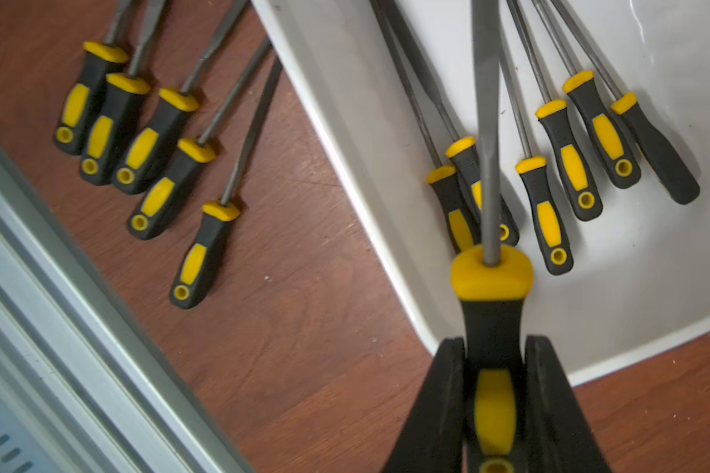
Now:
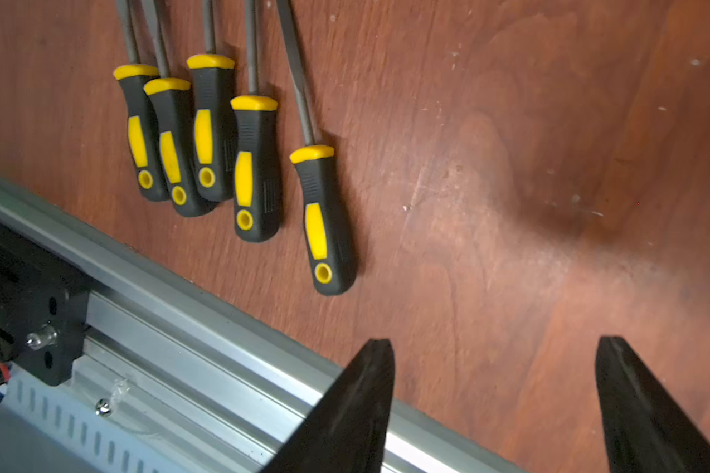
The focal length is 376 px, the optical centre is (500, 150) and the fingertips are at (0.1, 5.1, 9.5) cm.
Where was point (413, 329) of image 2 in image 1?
[224, 348]
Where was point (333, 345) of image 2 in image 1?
[155, 324]
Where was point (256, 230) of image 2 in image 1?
[144, 233]
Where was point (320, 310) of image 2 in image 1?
[160, 301]
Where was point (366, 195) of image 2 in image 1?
[243, 254]
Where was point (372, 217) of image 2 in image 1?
[238, 268]
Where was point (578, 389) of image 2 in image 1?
[310, 435]
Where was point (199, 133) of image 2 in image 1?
[139, 144]
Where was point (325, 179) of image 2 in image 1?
[220, 235]
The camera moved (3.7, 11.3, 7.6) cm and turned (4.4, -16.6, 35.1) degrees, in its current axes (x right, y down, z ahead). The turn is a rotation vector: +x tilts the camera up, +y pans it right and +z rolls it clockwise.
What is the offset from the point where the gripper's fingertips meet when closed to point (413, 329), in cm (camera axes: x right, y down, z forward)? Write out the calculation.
In image 1: (224, 348)
Lens distortion: small
With the camera's turn undone = (224, 348) rotated by (-4.4, 16.6, -35.1) degrees = (504, 449)
Disparity in y = 449 − 329 = 120 px
Pixels from centre = 449 − 150 = 299 px
Depth = (focal length × move down − pixels from centre × move ahead) ÷ disparity = (376 × 11.3 − 299 × 7.6) ÷ 120 = (4248.8 − 2272.4) ÷ 120 = 1976.4 ÷ 120 = 16.5 cm
Right of the camera ≈ -3.8 cm
Down from the camera ≈ 7.3 cm
From the fingertips = (right, down, depth) − fingertips = (-3.8, 7.3, 16.5) − (0.1, 5.1, 9.5) = (-3.9, 2.2, 7.0) cm
Between the fingers? no
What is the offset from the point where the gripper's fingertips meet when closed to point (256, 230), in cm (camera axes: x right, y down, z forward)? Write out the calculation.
In image 1: (144, 233)
Lens distortion: small
With the camera's turn undone = (144, 233) rotated by (-4.4, 16.6, -35.1) degrees = (394, 382)
Disparity in y = 382 − 230 = 152 px
Pixels from centre = 382 − 150 = 232 px
Depth = (focal length × move down − pixels from centre × move ahead) ÷ disparity = (376 × 11.3 − 232 × 7.6) ÷ 152 = (4248.8 − 1763.2) ÷ 152 = 2485.6 ÷ 152 = 16.4 cm
Right of the camera ≈ -10.7 cm
Down from the camera ≈ 3.2 cm
From the fingertips = (right, down, depth) − fingertips = (-10.7, 3.2, 16.4) − (0.1, 5.1, 9.5) = (-10.8, -1.9, 6.9) cm
Between the fingers? no
